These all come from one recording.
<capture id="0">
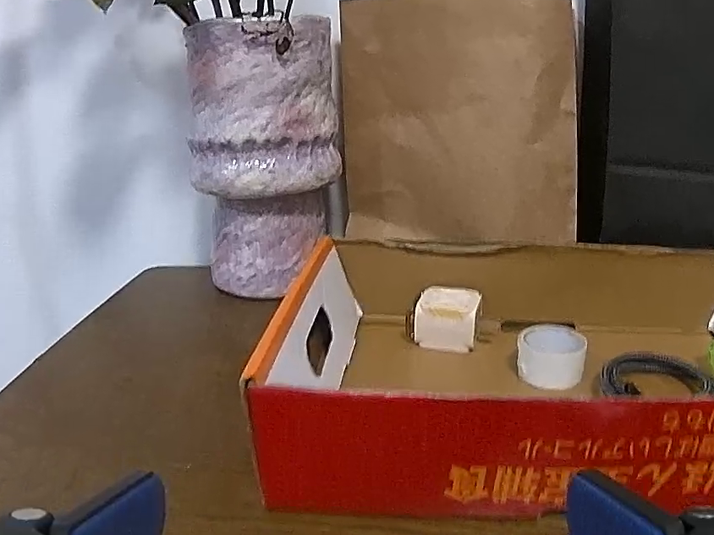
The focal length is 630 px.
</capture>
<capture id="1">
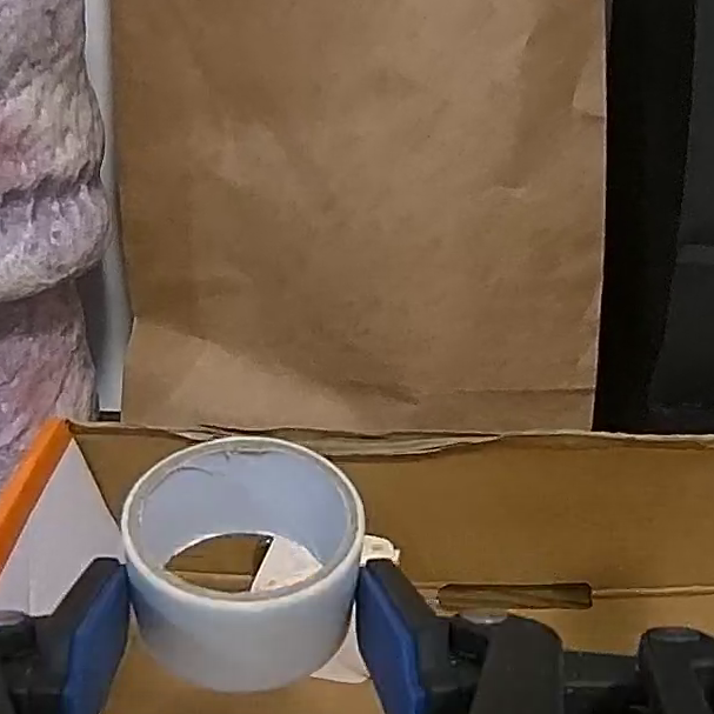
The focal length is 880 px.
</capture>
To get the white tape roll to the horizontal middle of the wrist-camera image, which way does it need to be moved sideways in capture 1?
right
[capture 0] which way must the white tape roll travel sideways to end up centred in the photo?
left
